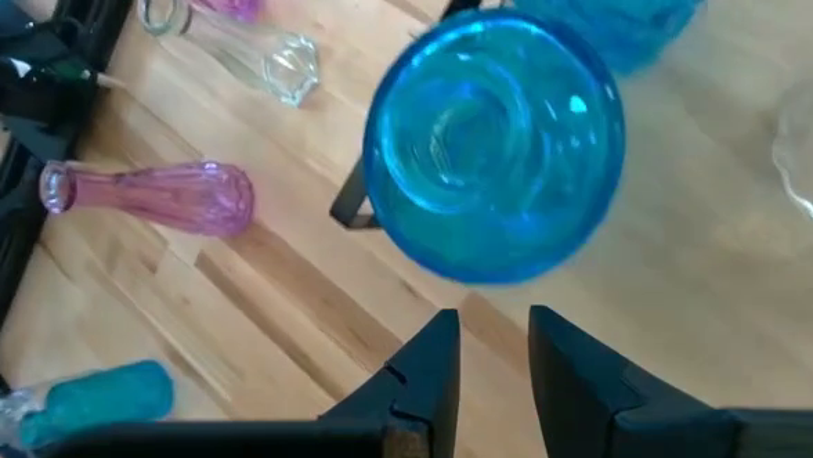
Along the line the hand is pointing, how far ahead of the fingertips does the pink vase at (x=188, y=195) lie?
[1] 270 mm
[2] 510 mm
1
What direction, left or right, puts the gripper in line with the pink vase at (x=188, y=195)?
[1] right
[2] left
2
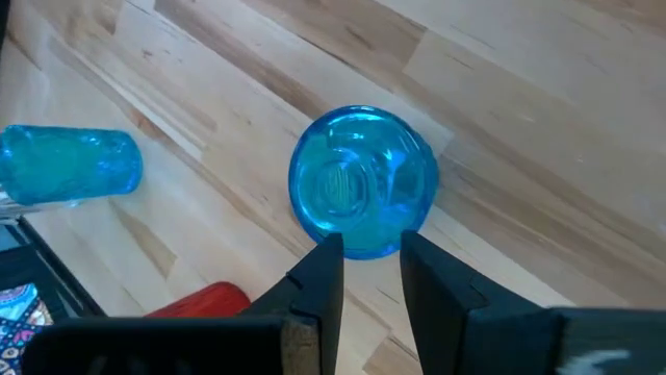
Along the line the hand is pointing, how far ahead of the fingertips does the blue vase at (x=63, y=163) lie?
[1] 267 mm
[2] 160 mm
2
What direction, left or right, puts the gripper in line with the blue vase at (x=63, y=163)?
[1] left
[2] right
1
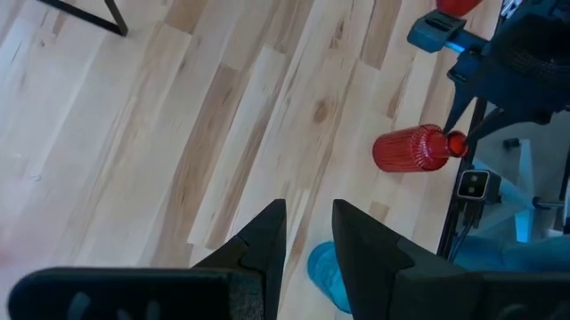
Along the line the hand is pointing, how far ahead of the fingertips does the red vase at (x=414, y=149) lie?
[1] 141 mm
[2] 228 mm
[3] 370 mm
2
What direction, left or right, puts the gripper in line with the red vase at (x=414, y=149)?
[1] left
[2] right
2
